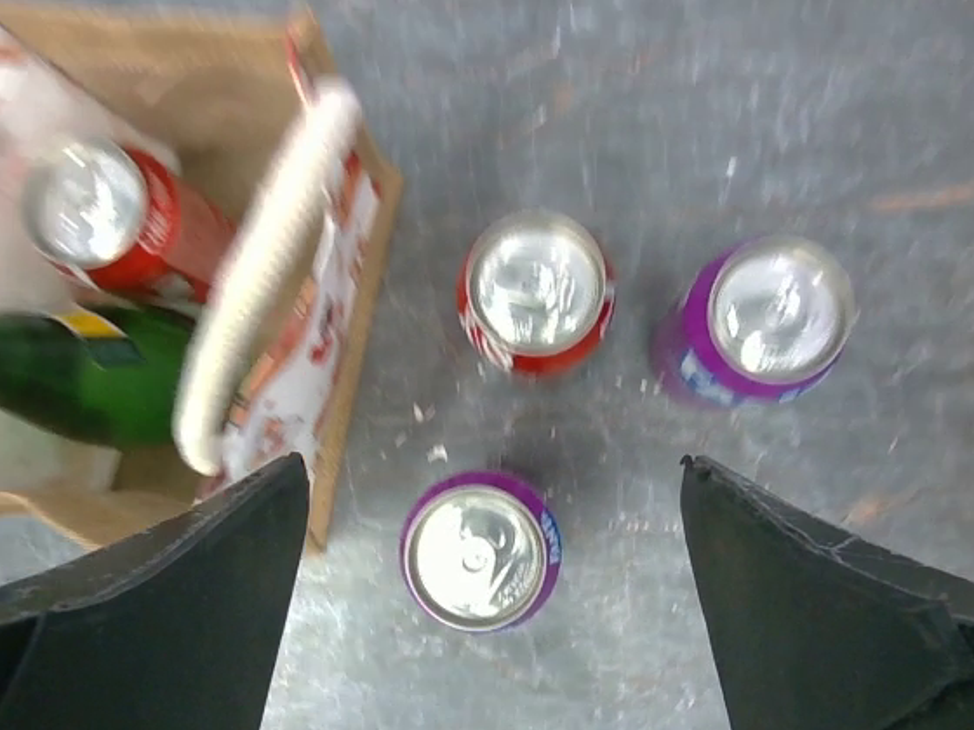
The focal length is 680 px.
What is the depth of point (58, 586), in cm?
8.0
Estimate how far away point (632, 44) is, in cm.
38.5
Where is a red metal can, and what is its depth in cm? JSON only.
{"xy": [93, 200], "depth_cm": 27.4}
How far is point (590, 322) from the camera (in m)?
0.262
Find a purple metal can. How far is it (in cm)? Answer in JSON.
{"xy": [480, 553], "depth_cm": 25.4}
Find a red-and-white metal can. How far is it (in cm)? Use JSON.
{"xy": [536, 296], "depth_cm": 26.3}
